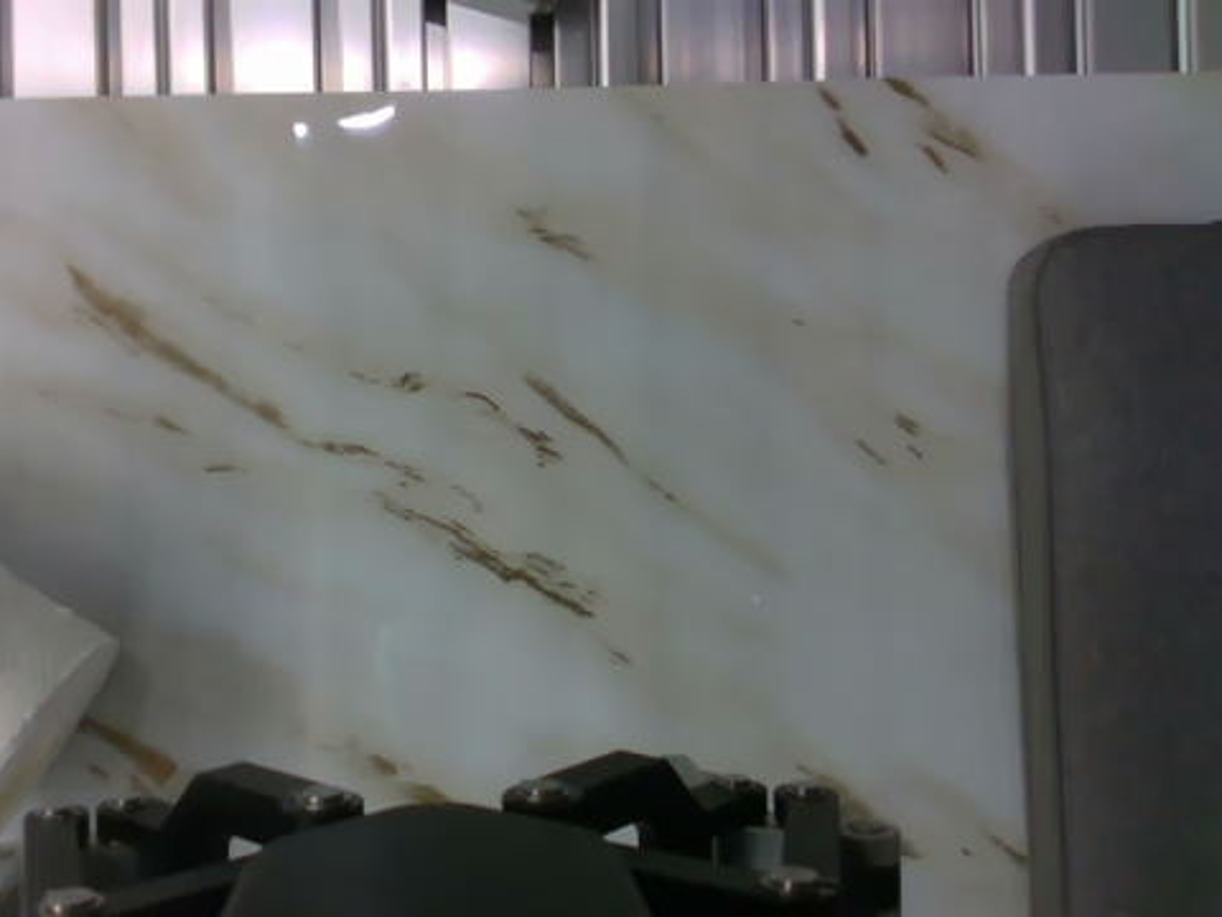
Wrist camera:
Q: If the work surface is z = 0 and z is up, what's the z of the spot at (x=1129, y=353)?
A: around 25 mm
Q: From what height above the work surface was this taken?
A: around 425 mm
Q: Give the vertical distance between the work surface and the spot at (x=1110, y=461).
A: around 24 mm
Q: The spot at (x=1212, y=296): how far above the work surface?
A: around 24 mm
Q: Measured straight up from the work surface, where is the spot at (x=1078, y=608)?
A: around 23 mm
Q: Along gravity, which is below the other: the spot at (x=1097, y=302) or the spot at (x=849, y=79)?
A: the spot at (x=849, y=79)
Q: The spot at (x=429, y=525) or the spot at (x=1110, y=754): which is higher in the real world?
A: the spot at (x=1110, y=754)
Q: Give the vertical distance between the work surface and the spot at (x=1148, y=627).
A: around 24 mm
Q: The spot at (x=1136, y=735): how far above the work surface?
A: around 24 mm
